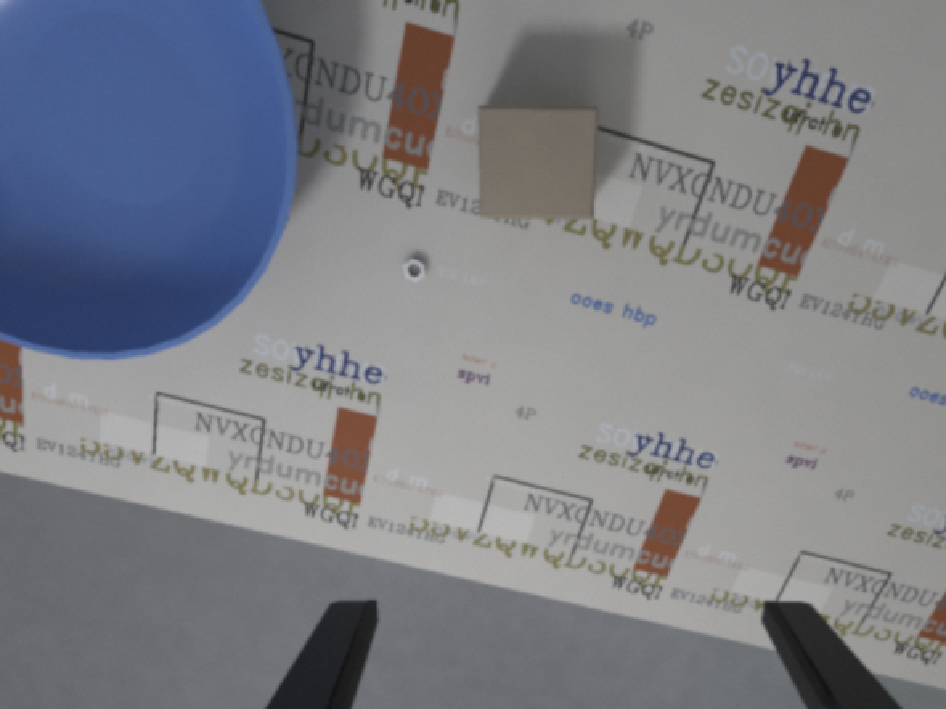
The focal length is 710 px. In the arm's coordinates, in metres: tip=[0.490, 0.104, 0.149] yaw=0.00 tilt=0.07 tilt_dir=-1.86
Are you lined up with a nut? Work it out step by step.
Nut: at (411, 275)
Where the gripper would land: (548, 303)
Gap right in the image ≈ -0.066 m
Gap up in the image ≈ 0.014 m
Image right, in the arm's axes = (cos(yaw), sin(yaw)) = (cos(0.00), sin(0.00)) = (1.000, 0.000)
Image up, in the arm's axes = (-sin(yaw), cos(yaw)) = (0.000, 1.000)
Move = gap right · image right + gap up · image up = -0.066 · (1.000, 0.000) + 0.014 · (0.000, 1.000) = (-0.066, 0.014) m
Goal = tip + move = (0.490, 0.104) + (-0.066, 0.014) = (0.424, 0.118) m
Length of the move = √((-0.066)² + 0.014²) = 0.067 m
Lined up (within 0.02 m)? 0.067 ≥ 0.02, so no
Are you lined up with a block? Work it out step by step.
Block: at (537, 161)
Where the gripper would land: (548, 303)
Gap right in the image ≈ -0.007 m
Gap up in the image ≈ 0.068 m
Image right, in the arm's axes = (cos(yaw), sin(yaw)) = (cos(0.00), sin(0.00)) = (1.000, 0.000)
Image up, in the arm's axes = (-sin(yaw), cos(yaw)) = (0.000, 1.000)
Move = gap right · image right + gap up · image up = -0.007 · (1.000, 0.000) + 0.068 · (0.000, 1.000) = (-0.007, 0.068) m
Goal = tip + move = (0.490, 0.104) + (-0.007, 0.068) = (0.483, 0.172) m
Length of the move = √((-0.007)² + 0.068²) = 0.068 m
Lined up (within 0.02 m)? 0.068 ≥ 0.02, so no
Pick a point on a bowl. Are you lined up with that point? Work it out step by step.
Bowl: at (113, 169)
Where the gripper would land: (548, 303)
Gap right in the image ≈ -0.198 m
Gap up in the image ≈ 0.060 m
Image right, in the arm's axes = (cos(yaw), sin(yaw)) = (cos(0.00), sin(0.00)) = (1.000, 0.000)
Image up, in the arm's axes = (-sin(yaw), cos(yaw)) = (0.000, 1.000)
Move = gap right · image right + gap up · image up = -0.198 · (1.000, 0.000) + 0.060 · (0.000, 1.000) = (-0.198, 0.060) m
Goal = tip + move = (0.490, 0.104) + (-0.198, 0.060) = (0.292, 0.164) m
Length of the move = √((-0.198)² + 0.060²) = 0.207 m
Lined up (within 0.02 m)? 0.207 ≥ 0.02, so no
